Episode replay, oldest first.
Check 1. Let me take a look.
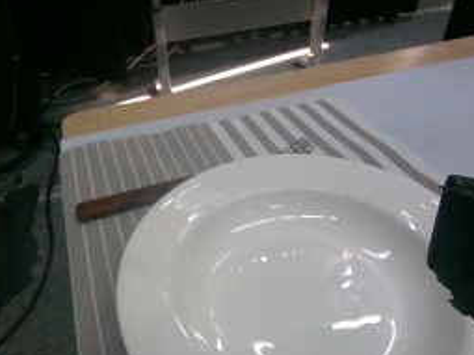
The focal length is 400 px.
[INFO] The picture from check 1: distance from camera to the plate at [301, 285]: 25 cm
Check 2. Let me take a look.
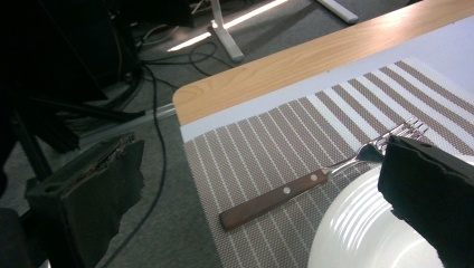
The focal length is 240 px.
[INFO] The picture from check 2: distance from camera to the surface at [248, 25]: 157 cm
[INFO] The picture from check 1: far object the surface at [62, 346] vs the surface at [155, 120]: the surface at [62, 346]
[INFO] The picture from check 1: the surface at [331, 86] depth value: 48 cm
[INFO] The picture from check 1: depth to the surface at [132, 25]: 176 cm
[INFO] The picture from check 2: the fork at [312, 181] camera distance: 21 cm
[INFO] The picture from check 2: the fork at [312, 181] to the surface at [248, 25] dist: 155 cm
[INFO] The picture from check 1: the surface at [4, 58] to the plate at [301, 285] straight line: 131 cm
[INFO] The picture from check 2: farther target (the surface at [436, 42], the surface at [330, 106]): the surface at [436, 42]
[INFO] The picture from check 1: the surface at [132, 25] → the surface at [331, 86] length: 151 cm
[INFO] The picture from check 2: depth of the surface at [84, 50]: 111 cm
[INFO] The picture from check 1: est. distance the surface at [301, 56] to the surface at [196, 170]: 180 cm
